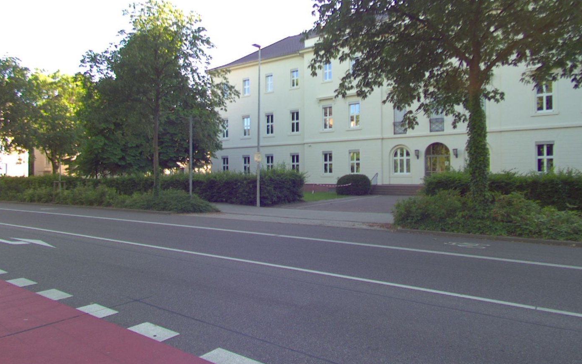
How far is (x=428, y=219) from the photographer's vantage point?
41.5ft

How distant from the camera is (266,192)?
73.6 ft

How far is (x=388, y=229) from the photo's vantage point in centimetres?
1331

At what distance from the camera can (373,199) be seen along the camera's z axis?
95.2 feet

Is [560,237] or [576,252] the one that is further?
[560,237]

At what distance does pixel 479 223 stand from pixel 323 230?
163 inches

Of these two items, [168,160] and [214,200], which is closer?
[214,200]

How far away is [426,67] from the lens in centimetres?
1164

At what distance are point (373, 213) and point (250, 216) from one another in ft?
18.7

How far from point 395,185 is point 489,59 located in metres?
22.1

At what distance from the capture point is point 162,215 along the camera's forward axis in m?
17.8

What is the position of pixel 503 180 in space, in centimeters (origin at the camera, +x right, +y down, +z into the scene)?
(797, -7, 1687)

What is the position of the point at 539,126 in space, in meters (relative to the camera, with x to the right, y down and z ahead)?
(16.01, -3.54, 29.05)

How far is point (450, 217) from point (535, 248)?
287cm

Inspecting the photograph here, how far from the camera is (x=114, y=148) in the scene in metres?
31.5

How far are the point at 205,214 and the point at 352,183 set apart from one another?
15.1 meters

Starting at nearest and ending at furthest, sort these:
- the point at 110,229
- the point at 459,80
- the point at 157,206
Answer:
the point at 110,229, the point at 459,80, the point at 157,206

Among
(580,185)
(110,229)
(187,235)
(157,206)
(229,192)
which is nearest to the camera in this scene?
(187,235)

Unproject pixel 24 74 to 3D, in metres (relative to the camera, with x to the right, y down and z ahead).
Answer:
(-18.75, -7.32, 27.48)

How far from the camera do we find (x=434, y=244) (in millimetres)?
10024

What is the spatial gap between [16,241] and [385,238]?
347 inches

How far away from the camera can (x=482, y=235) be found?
1138cm

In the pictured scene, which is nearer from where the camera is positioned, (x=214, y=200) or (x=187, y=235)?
(x=187, y=235)
